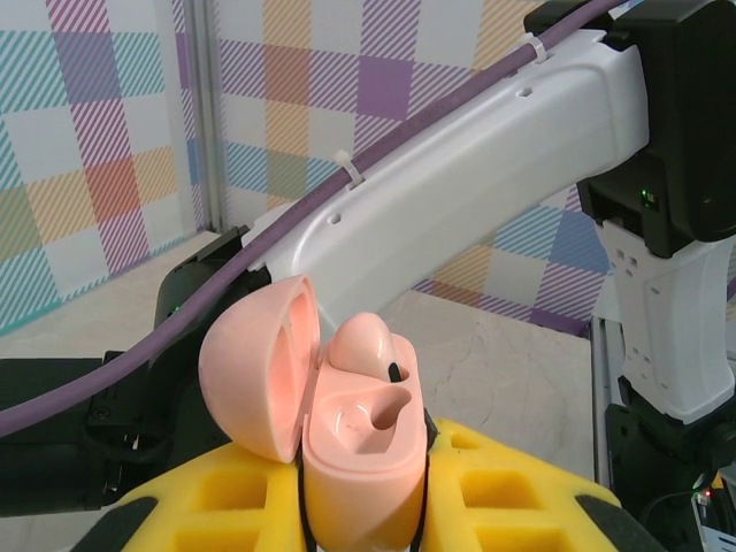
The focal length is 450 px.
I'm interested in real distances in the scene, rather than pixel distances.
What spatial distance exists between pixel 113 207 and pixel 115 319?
0.204 m

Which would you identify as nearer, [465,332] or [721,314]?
[721,314]

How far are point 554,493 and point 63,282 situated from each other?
2.518 feet

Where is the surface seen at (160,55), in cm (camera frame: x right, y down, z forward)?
(-33.0, -36.4, 73.4)

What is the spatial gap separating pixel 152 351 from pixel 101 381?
2.1 centimetres

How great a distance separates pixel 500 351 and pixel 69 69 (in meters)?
0.704

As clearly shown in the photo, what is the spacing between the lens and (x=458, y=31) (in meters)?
0.637

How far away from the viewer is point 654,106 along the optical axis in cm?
18.6

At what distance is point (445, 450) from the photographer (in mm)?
73

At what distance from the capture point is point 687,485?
40.9 cm

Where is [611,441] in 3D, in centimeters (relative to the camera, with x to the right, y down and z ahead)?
(27.4, 18.0, 49.1)

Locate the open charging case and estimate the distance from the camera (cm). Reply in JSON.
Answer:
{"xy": [358, 461], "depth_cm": 6.6}

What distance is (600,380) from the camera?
593 mm

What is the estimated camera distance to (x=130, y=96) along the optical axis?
70.0 cm

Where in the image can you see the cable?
(70, 385)

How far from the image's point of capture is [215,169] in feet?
2.896

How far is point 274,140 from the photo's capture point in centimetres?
83.0

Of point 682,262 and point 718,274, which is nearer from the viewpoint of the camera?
point 682,262

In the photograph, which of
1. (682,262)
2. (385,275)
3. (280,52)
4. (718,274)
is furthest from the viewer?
(280,52)
